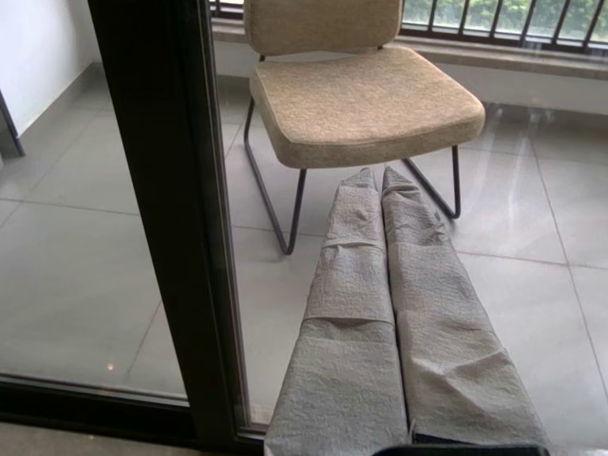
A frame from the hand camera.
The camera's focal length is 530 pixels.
<question>is the spot at pixel (x=86, y=330) further away than 2 ft from cam
a: Yes
b: No</question>
<answer>a: Yes</answer>
<question>Depth reading at the spot at pixel (x=601, y=145)?
a: 13.9 ft
b: 6.7 ft</question>
<answer>b: 6.7 ft</answer>
<question>What is the Euclidean distance between the spot at pixel (x=148, y=296) and the spot at pixel (x=291, y=236)?
a: 1.5 ft
b: 0.8 ft</question>
<answer>a: 1.5 ft</answer>
<question>Work out how far the spot at pixel (x=12, y=181) is from the spot at pixel (x=86, y=330).
a: 1.4 ft
b: 2.5 ft</question>
<answer>b: 2.5 ft</answer>
<question>Compute the depth of the spot at pixel (x=291, y=236) in camera coordinates.
a: 3.5 ft
b: 2.3 ft
c: 5.3 ft</question>
<answer>c: 5.3 ft</answer>
<question>Tell me which of the spot at pixel (x=499, y=159) and the spot at pixel (x=148, y=296) sits nearer to the lens.
a: the spot at pixel (x=499, y=159)
b: the spot at pixel (x=148, y=296)</question>
<answer>b: the spot at pixel (x=148, y=296)</answer>
